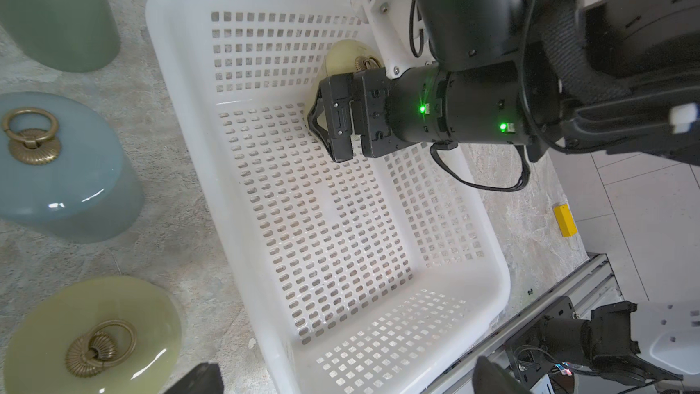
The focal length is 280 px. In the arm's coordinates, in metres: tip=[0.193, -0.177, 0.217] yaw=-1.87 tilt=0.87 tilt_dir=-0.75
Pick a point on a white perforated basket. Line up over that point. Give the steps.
White perforated basket: pixel (170, 65)
Going straight down, the gripper lands at: (280, 335)
Error right in the image ≈ -0.089 m
Error up in the image ≈ 0.171 m
Image right, in the arm's axes = (cos(yaw), sin(yaw)) = (cos(-1.87), sin(-1.87)) = (-0.295, -0.956)
Image up, in the arm's axes = (-sin(yaw), cos(yaw)) = (0.956, -0.295)
Move = error right × image right + error up × image up = -0.089 × (-0.295, -0.956) + 0.171 × (0.956, -0.295) = (0.190, 0.035) m
Goal = tip + move = (0.193, -0.177) + (0.190, 0.035) = (0.383, -0.142) m
Distance to move = √(0.190² + 0.035²) = 0.193 m
Lined up before moving (within 0.02 m)? 0.193 ≥ 0.02, so no
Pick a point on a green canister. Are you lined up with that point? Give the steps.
Green canister: pixel (51, 22)
Going straight down, the gripper lands at: (280, 335)
Error right in the image ≈ -0.176 m
Error up in the image ≈ 0.210 m
Image right, in the arm's axes = (cos(yaw), sin(yaw)) = (cos(-1.87), sin(-1.87)) = (-0.295, -0.956)
Image up, in the arm's axes = (-sin(yaw), cos(yaw)) = (0.956, -0.295)
Move = error right × image right + error up × image up = -0.176 × (-0.295, -0.956) + 0.210 × (0.956, -0.295) = (0.253, 0.106) m
Goal = tip + move = (0.193, -0.177) + (0.253, 0.106) = (0.446, -0.071) m
Distance to move = √(0.253² + 0.106²) = 0.274 m
Lined up (within 0.02 m)? 0.274 ≥ 0.02, so no
